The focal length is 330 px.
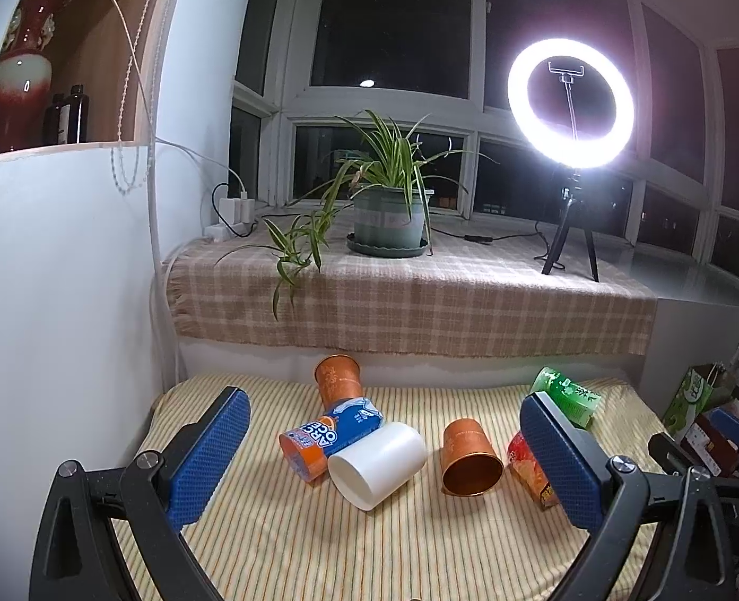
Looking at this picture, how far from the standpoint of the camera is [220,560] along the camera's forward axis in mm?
226

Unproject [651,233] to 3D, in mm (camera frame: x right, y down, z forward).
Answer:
(1436, -343, 1180)

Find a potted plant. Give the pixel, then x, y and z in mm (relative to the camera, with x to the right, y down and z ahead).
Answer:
(389, 219), at (32, -136, 538)

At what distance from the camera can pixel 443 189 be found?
3.863ft

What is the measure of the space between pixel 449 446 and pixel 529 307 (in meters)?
0.268

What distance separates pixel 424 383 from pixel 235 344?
0.330 meters

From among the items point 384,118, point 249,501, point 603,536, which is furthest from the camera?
point 384,118

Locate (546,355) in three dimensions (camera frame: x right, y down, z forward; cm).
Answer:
(31.8, 10.0, 52.5)

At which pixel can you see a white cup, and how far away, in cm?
[378,464], 30.6 cm

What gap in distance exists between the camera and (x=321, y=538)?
0.275 m

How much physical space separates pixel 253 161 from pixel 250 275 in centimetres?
76.2

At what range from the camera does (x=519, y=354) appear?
52.1 centimetres

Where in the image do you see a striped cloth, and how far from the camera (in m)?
(328, 559), 0.251 m

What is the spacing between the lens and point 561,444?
0.078m

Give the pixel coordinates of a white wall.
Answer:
(62, 283)

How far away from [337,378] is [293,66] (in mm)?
1103

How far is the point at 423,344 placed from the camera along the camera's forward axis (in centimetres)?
51.4

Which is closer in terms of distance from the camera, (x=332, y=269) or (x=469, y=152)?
(x=332, y=269)

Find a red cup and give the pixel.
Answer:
[529, 466]

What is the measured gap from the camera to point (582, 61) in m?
0.395

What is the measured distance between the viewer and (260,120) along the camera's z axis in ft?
3.238

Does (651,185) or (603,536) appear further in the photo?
(651,185)

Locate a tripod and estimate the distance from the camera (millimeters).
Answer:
(572, 113), 453 millimeters
